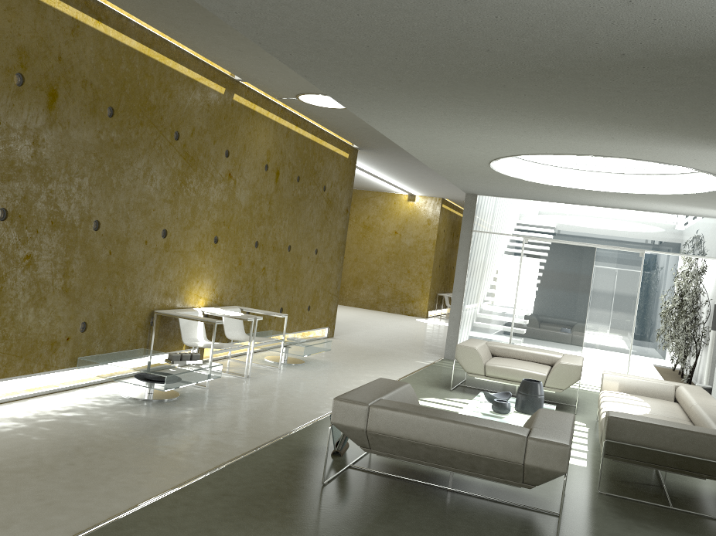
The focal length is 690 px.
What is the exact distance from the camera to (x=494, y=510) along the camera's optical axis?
171 inches

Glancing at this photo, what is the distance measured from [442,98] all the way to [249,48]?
2.42 metres

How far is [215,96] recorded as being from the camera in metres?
7.53

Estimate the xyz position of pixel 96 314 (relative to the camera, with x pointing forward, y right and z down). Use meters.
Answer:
(6.20, -2.35, 0.42)

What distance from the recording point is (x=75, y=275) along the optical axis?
5.89 meters

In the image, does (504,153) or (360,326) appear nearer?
(504,153)

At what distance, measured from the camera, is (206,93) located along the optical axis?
24.2ft

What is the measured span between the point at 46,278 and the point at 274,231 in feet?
13.2

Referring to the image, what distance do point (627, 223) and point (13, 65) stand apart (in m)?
8.41

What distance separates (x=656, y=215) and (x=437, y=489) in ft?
23.3

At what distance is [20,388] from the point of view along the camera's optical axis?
553 centimetres

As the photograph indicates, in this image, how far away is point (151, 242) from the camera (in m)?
6.82

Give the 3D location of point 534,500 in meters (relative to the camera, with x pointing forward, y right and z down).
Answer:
(4.63, 1.20, 1.58)

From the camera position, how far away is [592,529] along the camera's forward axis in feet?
13.9

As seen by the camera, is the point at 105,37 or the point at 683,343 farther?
the point at 683,343

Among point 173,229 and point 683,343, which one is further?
point 683,343

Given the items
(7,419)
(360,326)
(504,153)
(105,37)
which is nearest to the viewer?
(7,419)

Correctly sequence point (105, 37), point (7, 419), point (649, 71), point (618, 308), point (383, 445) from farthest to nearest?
1. point (618, 308)
2. point (105, 37)
3. point (7, 419)
4. point (383, 445)
5. point (649, 71)

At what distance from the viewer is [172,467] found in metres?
4.39

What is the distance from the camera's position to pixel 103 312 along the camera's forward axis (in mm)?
6282

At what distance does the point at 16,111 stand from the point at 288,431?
3.19 meters

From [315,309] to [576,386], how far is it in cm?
416

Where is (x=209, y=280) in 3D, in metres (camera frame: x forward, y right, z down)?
(7.91, -1.71, 0.15)
